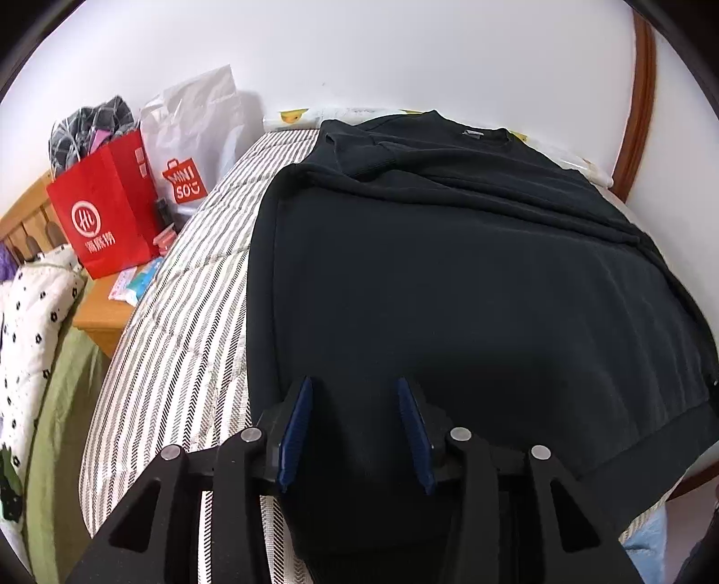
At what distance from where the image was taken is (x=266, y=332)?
0.14 metres

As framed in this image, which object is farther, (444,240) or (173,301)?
(444,240)

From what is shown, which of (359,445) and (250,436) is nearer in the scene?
(250,436)

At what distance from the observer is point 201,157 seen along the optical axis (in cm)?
38.5

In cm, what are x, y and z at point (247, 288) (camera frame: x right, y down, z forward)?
(-6.3, -1.3, 15.4)

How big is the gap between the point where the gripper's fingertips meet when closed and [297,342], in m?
0.04

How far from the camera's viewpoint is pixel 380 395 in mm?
122

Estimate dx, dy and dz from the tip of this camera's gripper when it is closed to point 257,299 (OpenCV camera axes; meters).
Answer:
(-0.054, -0.041, 0.017)

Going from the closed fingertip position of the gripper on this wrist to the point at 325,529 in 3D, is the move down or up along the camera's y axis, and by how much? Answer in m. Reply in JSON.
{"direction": "down", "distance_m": 0.051}

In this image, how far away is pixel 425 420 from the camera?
0.09m

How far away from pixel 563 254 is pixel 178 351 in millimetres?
291

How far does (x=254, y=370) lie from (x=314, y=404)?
3.2 cm

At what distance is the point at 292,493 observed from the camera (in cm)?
9.1

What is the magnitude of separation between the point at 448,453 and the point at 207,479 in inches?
2.91

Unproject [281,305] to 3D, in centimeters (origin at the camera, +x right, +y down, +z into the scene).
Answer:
(-4.1, -0.3, 15.1)

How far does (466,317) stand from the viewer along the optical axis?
0.15m

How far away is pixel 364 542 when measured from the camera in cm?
8.0

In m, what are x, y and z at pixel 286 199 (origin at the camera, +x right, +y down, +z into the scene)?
(-0.059, -0.097, 0.222)

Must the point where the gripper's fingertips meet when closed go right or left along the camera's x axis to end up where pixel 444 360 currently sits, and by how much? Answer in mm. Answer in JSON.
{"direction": "right", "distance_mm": 45}

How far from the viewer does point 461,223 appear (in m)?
0.20

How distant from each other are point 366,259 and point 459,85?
1.726ft

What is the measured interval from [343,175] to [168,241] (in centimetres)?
40.9

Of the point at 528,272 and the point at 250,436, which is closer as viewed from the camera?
the point at 250,436

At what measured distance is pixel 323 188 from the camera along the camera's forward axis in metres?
0.23

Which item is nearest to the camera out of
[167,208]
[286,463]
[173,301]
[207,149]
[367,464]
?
[286,463]

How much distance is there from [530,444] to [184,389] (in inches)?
6.92

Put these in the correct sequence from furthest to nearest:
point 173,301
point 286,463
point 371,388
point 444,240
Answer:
1. point 444,240
2. point 173,301
3. point 371,388
4. point 286,463
